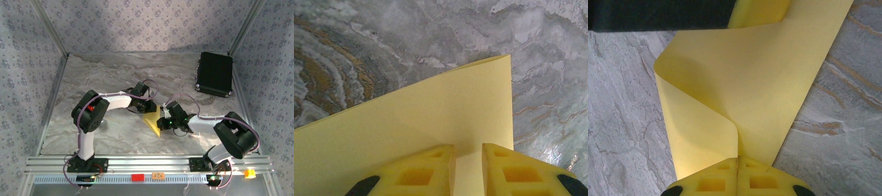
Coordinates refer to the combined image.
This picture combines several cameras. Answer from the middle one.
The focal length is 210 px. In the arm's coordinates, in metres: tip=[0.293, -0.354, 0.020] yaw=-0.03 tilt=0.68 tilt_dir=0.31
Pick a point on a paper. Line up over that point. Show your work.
Paper: pixel (440, 109)
Where the gripper would land: (463, 152)
Gap right in the image: about -0.011 m
Gap up in the image: about 0.025 m
Image right, in the arm's axes = (cos(yaw), sin(yaw)) = (cos(-0.03), sin(-0.03)) = (1.000, -0.030)
Image up, in the arm's axes = (-sin(yaw), cos(yaw)) = (0.030, 1.000)
Move = gap right * image right + gap up * image up = -0.011 * (1.000, -0.030) + 0.025 * (0.030, 1.000) = (-0.010, 0.025) m
Goal = tip + move = (0.293, -0.354) + (-0.010, 0.025) = (0.283, -0.329) m
Distance to move = sqrt((-0.010)^2 + 0.025^2) = 0.027 m
Lined up already (within 0.02 m)? 0.027 >= 0.02, so no
